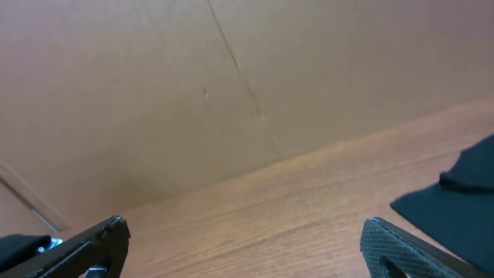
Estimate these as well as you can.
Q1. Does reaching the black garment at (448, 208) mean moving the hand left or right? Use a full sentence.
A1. The black garment at (448, 208) is positioned to the gripper's right.

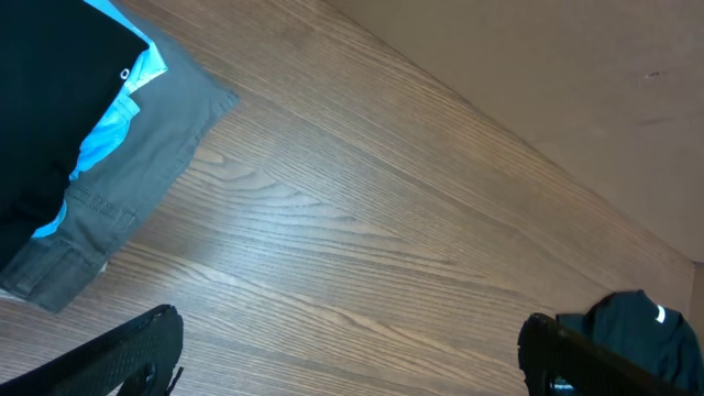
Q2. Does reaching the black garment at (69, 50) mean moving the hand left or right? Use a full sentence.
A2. The black garment at (69, 50) is positioned to the gripper's left.

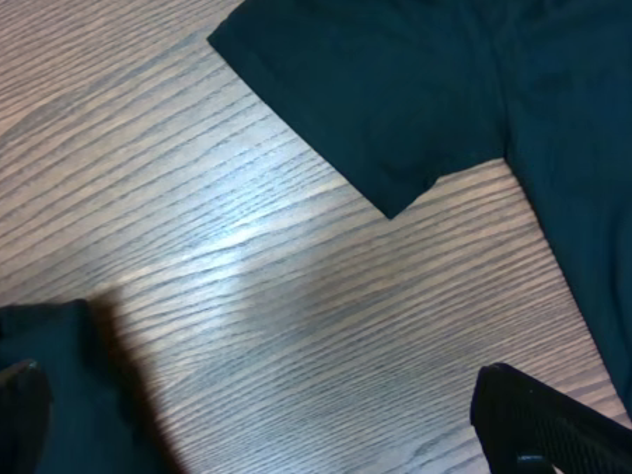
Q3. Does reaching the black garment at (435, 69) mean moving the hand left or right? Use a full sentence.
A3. The black garment at (435, 69) is positioned to the gripper's right.

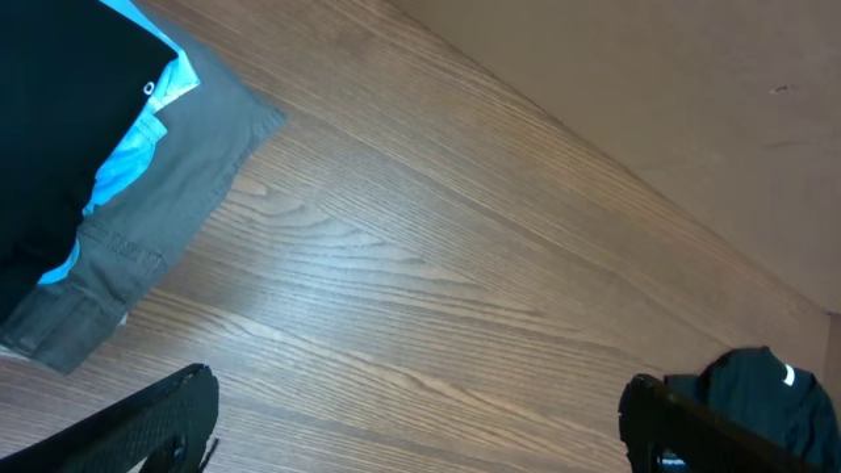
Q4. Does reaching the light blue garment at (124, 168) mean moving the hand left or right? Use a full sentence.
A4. The light blue garment at (124, 168) is positioned to the gripper's left.

